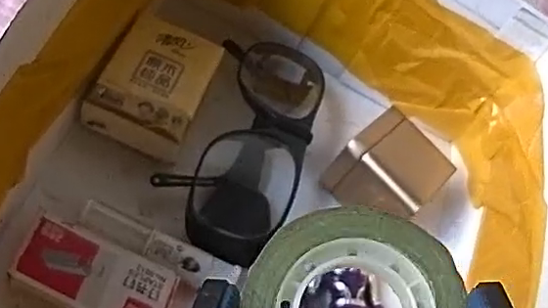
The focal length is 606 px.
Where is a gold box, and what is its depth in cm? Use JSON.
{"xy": [388, 163], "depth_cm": 31.1}
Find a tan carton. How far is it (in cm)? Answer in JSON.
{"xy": [153, 80], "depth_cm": 29.5}
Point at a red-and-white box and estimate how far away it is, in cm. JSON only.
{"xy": [94, 281], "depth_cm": 23.7}
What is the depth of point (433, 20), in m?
0.344
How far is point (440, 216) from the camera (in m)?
0.364
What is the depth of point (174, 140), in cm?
28.7
